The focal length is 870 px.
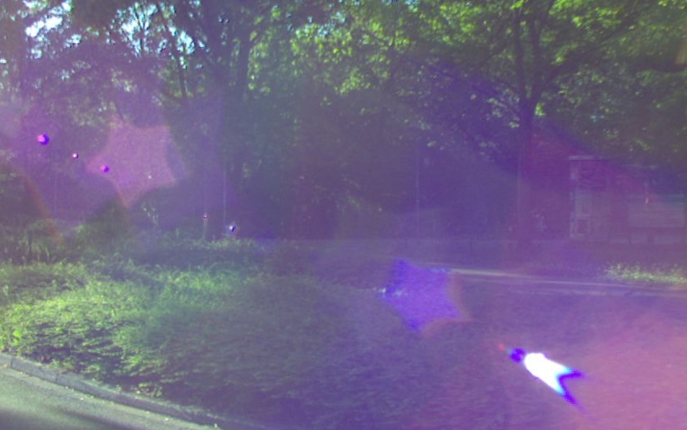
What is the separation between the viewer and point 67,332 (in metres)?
8.23

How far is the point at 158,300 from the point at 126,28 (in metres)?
6.13

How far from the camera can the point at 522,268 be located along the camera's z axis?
19.0 metres

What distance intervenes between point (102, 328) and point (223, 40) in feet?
33.7

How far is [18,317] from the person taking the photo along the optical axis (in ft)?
30.7

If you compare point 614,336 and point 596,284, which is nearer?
point 614,336

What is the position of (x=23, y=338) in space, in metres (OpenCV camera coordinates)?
(-3.41, 1.30, 8.86)

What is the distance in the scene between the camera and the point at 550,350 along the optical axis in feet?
21.4

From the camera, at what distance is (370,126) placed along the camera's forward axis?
34728mm

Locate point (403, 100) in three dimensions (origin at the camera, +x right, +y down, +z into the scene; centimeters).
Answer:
(190, -379, 3028)

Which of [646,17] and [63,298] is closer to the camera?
[63,298]

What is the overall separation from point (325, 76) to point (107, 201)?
14428 mm

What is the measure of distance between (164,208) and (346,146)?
8.11 meters

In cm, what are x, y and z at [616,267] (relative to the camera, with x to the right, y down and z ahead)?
(501, 95, 1786)

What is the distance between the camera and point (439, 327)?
7.15 m

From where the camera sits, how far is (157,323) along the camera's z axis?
7.90 m

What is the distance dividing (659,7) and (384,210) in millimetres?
26095

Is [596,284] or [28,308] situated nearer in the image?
[28,308]

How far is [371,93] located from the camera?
31.4 meters

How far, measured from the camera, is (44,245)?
83.9ft

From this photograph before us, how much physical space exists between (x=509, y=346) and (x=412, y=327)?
778 mm

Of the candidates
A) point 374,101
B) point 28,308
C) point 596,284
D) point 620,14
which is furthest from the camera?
point 374,101

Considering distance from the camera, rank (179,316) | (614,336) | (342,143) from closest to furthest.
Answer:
(614,336)
(179,316)
(342,143)
